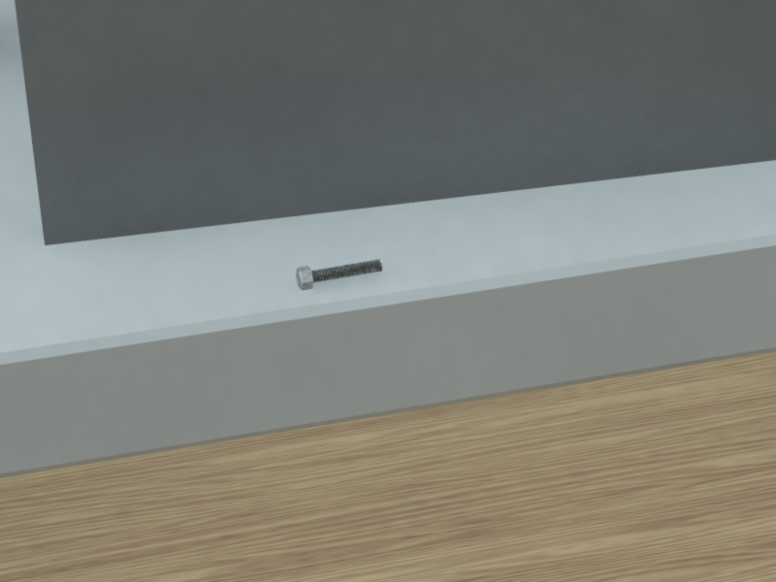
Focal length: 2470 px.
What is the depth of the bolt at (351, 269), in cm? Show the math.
Physical size ≈ 2.0 cm
Opposite edges: (297, 279), (381, 265)
Apparent size = √((381 - 297)² + (279 - 265)²) = 85 px
Distance from the camera = focal length · physical size / apparent size = 2470 · 2.0 / 85 = 58.1 cm
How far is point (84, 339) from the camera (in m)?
0.538
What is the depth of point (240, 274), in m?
0.570
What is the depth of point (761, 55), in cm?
61.2
